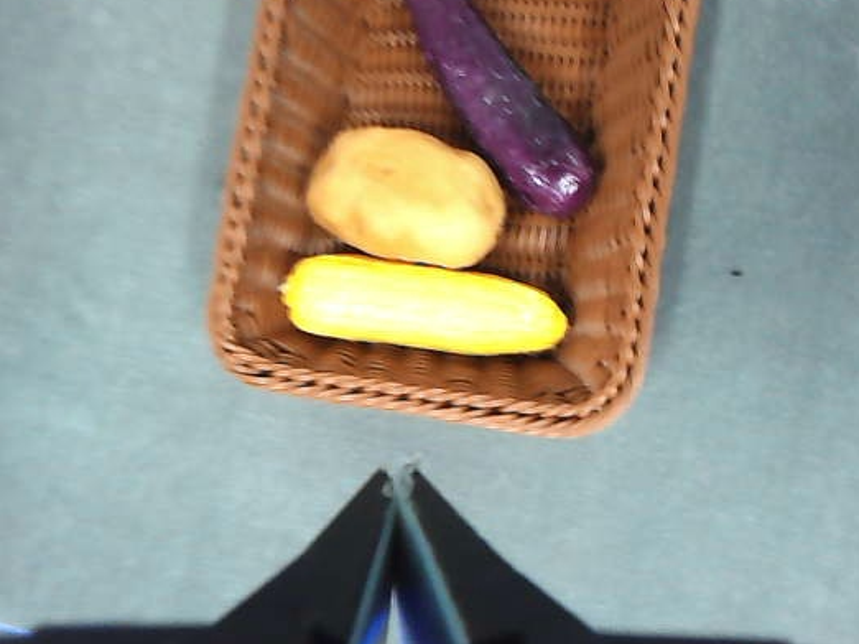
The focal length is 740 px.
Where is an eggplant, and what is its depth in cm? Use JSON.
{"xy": [522, 134], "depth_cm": 33.6}
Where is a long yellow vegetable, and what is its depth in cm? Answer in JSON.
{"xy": [357, 298], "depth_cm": 33.3}
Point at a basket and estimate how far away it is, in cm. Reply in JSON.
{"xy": [599, 22], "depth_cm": 38.5}
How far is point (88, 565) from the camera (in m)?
0.393
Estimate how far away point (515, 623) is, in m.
0.080
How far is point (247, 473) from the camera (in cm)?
38.9
